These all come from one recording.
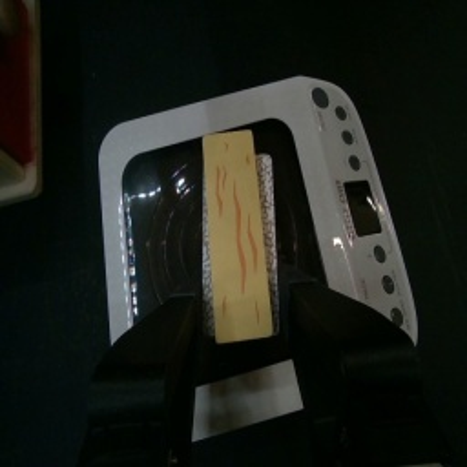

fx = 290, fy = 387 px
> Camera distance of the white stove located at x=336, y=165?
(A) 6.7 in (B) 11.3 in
(A)
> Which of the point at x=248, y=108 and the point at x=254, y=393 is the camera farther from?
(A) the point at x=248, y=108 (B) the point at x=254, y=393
(A)
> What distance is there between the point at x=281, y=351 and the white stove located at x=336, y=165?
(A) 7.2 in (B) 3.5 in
(B)
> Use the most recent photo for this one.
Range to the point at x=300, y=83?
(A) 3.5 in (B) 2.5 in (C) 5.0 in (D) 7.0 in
(D)
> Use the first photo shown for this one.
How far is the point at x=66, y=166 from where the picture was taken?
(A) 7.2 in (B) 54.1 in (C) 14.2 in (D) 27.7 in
(A)
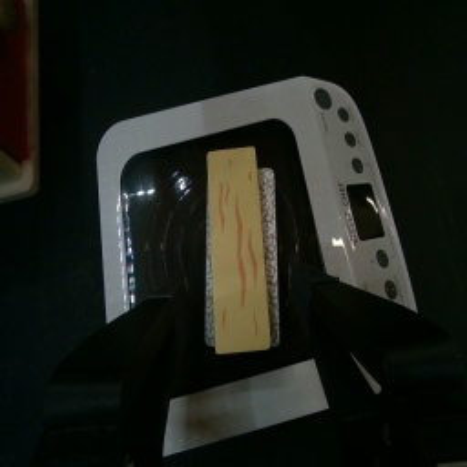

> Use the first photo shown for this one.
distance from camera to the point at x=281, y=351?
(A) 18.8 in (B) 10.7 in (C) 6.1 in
(C)
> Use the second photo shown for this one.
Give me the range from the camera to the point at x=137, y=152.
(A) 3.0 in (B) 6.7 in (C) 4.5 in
(B)
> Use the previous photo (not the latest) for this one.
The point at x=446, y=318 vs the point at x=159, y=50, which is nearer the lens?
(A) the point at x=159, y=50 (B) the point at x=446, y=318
(B)
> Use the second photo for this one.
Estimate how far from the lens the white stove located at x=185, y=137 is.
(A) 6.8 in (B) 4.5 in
(A)
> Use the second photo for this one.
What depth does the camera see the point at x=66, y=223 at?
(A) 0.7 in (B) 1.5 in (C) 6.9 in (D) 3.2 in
(C)
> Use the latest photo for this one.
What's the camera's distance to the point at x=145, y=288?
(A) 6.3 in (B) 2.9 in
(A)
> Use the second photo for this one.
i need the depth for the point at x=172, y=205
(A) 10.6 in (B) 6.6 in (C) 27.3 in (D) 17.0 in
(B)
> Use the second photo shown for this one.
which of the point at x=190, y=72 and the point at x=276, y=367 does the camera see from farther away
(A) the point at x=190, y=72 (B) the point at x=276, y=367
(A)
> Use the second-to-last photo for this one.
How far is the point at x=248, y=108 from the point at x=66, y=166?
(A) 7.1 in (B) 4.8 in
(B)
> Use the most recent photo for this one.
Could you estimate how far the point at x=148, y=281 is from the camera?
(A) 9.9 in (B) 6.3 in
(B)
